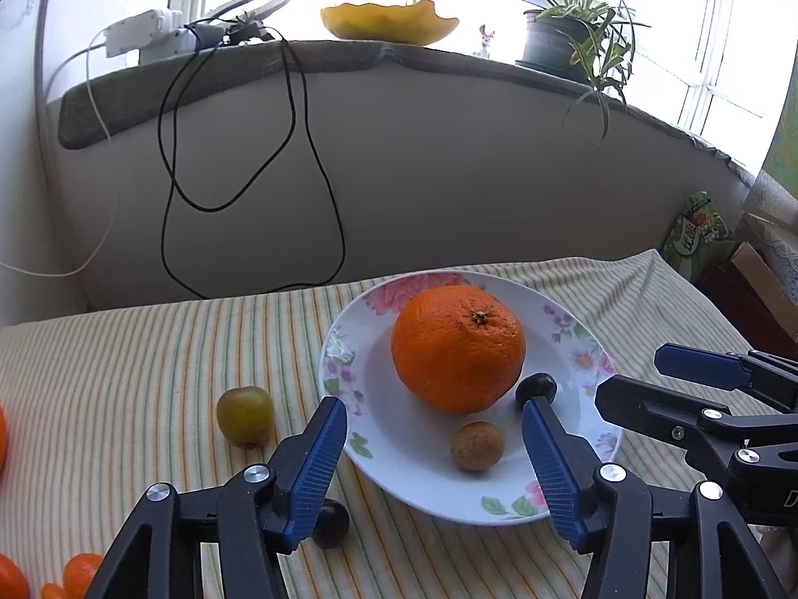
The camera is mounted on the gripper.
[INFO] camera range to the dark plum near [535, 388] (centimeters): 19.8
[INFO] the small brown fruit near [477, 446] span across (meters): 0.028
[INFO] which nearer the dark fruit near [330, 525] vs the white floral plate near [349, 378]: dark fruit
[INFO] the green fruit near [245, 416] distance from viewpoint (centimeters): 15.4
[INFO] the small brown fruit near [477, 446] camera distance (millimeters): 164
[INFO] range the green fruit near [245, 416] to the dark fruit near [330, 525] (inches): 2.7
